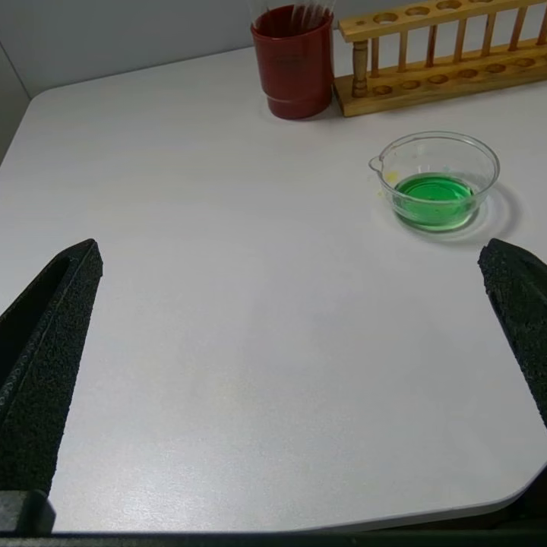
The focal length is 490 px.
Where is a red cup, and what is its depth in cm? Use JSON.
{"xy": [292, 61], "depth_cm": 45.8}
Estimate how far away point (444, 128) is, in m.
0.46
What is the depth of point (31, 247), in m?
0.45
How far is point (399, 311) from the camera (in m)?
0.33
